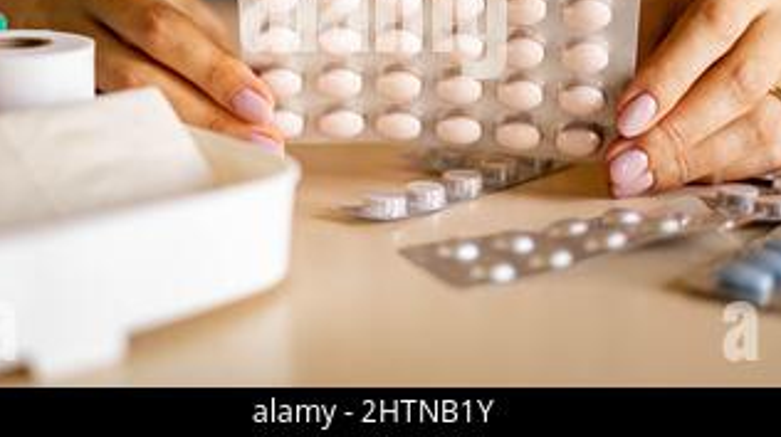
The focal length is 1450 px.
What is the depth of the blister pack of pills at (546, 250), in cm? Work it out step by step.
Edge pixels: (425, 271), (729, 214)
Physical size: about 11.0 cm
Apparent size = sqrt((729 - 425)^2 + (271 - 214)^2) = 309 px
Depth = focal length * physical size / apparent size = 1450 * 11.0 / 309 = 51.6 cm
